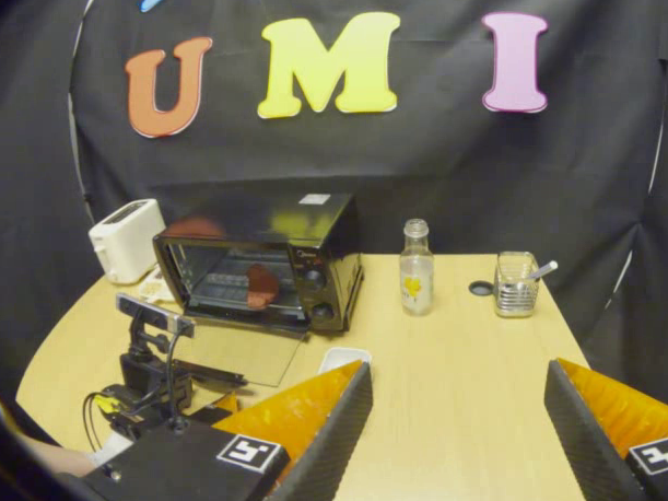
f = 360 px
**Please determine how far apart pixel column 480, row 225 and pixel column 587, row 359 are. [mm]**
772 mm

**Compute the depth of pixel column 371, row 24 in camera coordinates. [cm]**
66.6 cm

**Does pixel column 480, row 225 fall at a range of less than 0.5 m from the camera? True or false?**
False

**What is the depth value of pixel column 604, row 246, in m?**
0.751 m

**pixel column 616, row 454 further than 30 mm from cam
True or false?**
True

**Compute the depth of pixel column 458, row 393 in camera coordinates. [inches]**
17.0 in

